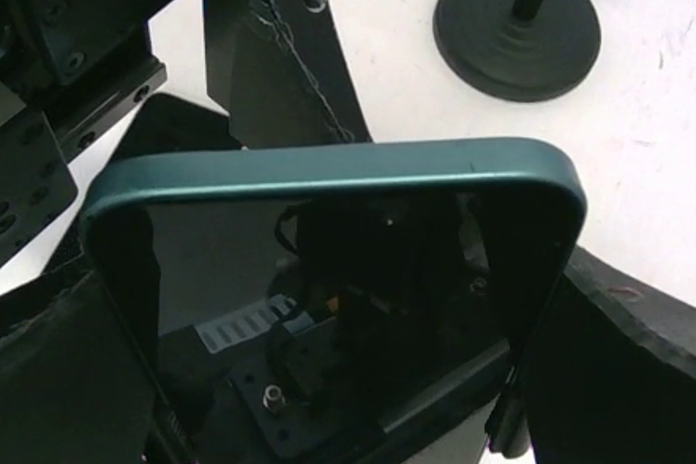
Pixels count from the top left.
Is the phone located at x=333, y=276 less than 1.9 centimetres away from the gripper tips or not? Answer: no
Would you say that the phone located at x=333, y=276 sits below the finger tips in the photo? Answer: yes
